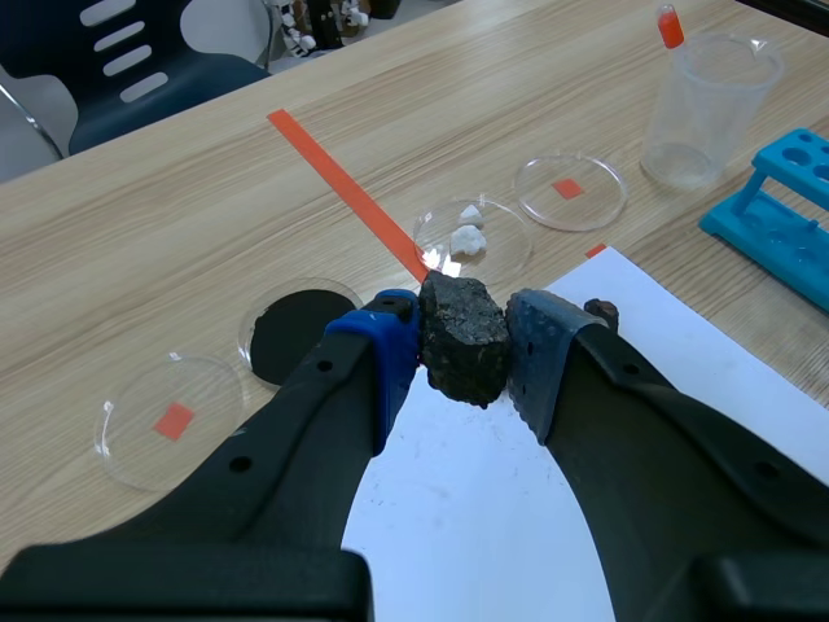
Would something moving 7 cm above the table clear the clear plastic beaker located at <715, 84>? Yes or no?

no

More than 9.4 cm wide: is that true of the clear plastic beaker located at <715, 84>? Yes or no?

no

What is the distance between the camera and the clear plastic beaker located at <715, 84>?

roughly 35.5 cm

